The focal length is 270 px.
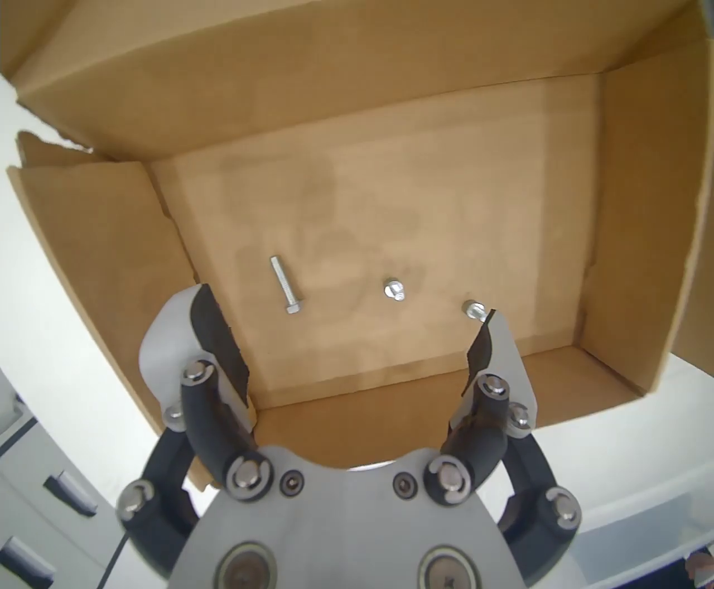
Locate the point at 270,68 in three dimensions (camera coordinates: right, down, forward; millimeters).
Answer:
(-34, -100, 111)

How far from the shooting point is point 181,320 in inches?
3.64

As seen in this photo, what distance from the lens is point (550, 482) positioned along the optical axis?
0.236ft

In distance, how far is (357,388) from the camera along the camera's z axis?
0.228 metres

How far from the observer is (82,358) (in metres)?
0.207

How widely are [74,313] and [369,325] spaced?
22.8cm

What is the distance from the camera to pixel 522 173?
17.1 cm

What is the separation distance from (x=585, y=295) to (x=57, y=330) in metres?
0.423

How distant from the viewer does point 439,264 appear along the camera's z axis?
19.2 centimetres

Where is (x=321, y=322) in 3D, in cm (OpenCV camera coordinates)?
(-2.0, 1.8, 20.3)

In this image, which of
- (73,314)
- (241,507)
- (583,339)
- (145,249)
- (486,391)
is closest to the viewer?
(241,507)

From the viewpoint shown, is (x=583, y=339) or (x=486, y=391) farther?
(x=583, y=339)

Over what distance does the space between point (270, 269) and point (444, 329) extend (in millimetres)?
141

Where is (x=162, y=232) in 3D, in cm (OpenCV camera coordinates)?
(-11.3, -4.0, 15.8)

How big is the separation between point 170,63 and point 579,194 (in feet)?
0.807

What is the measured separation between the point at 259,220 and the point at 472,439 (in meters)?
0.164

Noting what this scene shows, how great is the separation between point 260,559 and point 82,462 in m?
0.337

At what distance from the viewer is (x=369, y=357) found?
21.7 centimetres

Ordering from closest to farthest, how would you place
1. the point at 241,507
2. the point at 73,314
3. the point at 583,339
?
the point at 241,507 < the point at 73,314 < the point at 583,339

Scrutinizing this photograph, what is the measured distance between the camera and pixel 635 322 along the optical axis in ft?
0.551

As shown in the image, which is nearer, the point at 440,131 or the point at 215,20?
the point at 215,20

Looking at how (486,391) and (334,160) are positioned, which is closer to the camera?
(486,391)

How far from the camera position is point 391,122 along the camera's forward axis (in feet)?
0.517
